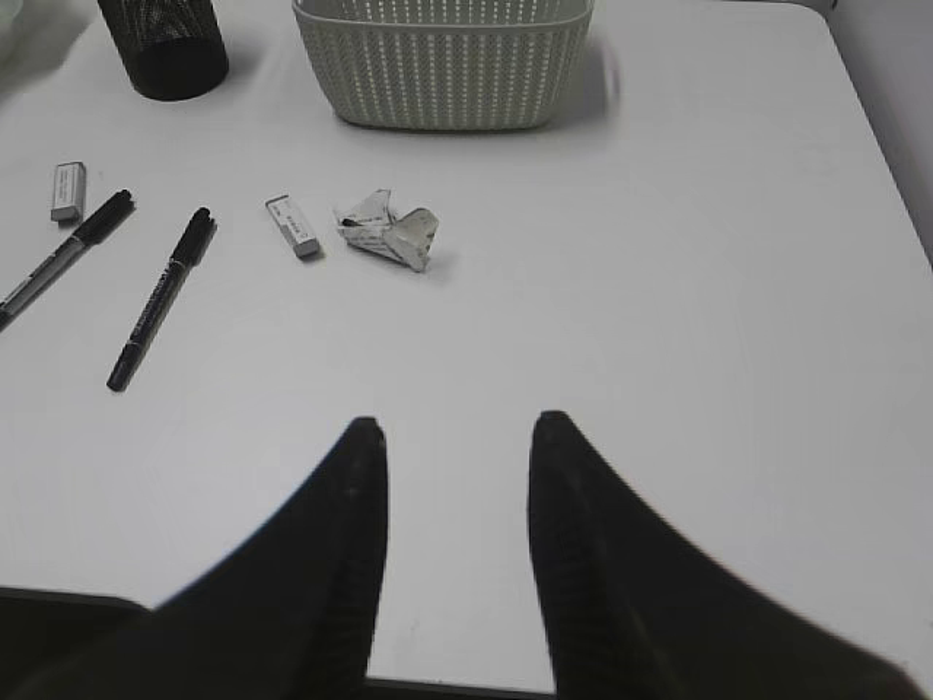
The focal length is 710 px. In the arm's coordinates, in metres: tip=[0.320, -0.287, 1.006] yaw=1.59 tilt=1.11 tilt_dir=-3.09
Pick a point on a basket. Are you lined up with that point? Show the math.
Basket: pixel (445, 66)
Spot straight below the gripper: below the picture
Offset right in the picture ≈ -0.013 m
Offset up in the picture ≈ 0.379 m
Picture right, in the arm's axes = (cos(yaw), sin(yaw)) = (cos(1.59), sin(1.59)) = (-0.019, 1.000)
Picture up, in the arm's axes = (-sin(yaw), cos(yaw)) = (-1.000, -0.019)
Move = offset right × picture right + offset up × picture up = -0.013 × (-0.019, 1.000) + 0.379 × (-1.000, -0.019) = (-0.379, -0.020) m
Target = tip + move = (0.320, -0.287) + (-0.379, -0.020) = (-0.059, -0.307) m
Distance to move = √((-0.379)² + (-0.020)²) = 0.380 m
Lined up (within 0.02 m)? 0.380 ≥ 0.02, so no
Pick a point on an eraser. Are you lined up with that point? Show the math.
Eraser: pixel (293, 225)
Spot straight below the gripper: below the picture
Offset right in the picture ≈ -0.115 m
Offset up in the picture ≈ 0.285 m
Picture right, in the arm's axes = (cos(yaw), sin(yaw)) = (cos(1.59), sin(1.59)) = (-0.019, 1.000)
Picture up, in the arm's axes = (-sin(yaw), cos(yaw)) = (-1.000, -0.019)
Move = offset right × picture right + offset up × picture up = -0.115 × (-0.019, 1.000) + 0.285 × (-1.000, -0.019) = (-0.283, -0.120) m
Target = tip + move = (0.320, -0.287) + (-0.283, -0.120) = (0.037, -0.407) m
Distance to move = √((-0.283)² + (-0.120)²) = 0.307 m
Lined up (within 0.02 m)? 0.307 ≥ 0.02, so no
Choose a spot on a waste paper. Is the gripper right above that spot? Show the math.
Waste paper: pixel (389, 235)
Spot straight below the gripper: below the picture
Offset right in the picture ≈ -0.050 m
Offset up in the picture ≈ 0.264 m
Picture right, in the arm's axes = (cos(yaw), sin(yaw)) = (cos(1.59), sin(1.59)) = (-0.019, 1.000)
Picture up, in the arm's axes = (-sin(yaw), cos(yaw)) = (-1.000, -0.019)
Move = offset right × picture right + offset up × picture up = -0.050 × (-0.019, 1.000) + 0.264 × (-1.000, -0.019) = (-0.263, -0.055) m
Target = tip + move = (0.320, -0.287) + (-0.263, -0.055) = (0.057, -0.342) m
Distance to move = √((-0.263)² + (-0.055)²) = 0.269 m
Lined up (within 0.02 m)? 0.269 ≥ 0.02, so no
